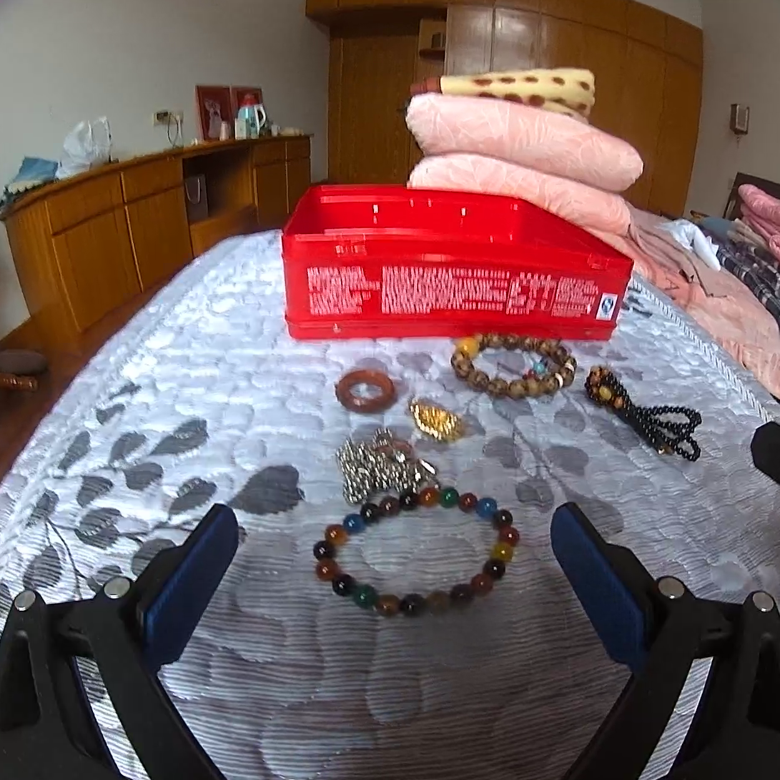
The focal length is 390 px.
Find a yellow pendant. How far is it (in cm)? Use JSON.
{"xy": [432, 419], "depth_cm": 18.0}
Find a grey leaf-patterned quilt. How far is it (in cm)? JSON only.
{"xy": [315, 699], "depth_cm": 8.6}
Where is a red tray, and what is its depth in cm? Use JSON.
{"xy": [377, 259], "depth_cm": 20.8}
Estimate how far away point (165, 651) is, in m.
0.056
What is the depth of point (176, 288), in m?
0.308
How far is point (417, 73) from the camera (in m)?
2.648
